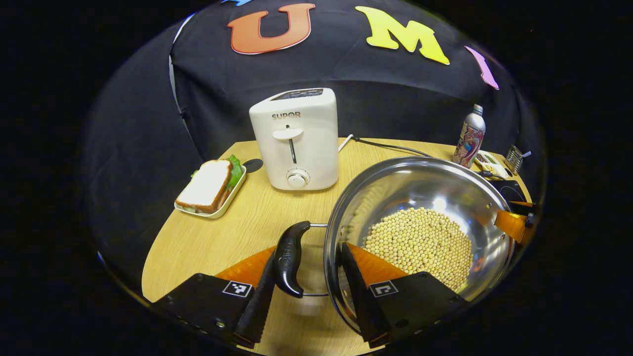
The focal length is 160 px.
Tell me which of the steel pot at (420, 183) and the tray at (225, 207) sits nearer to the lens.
The steel pot
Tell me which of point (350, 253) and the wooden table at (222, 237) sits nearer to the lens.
Point (350, 253)
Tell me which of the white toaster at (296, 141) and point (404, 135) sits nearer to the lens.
The white toaster at (296, 141)
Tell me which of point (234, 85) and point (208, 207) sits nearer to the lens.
Point (208, 207)
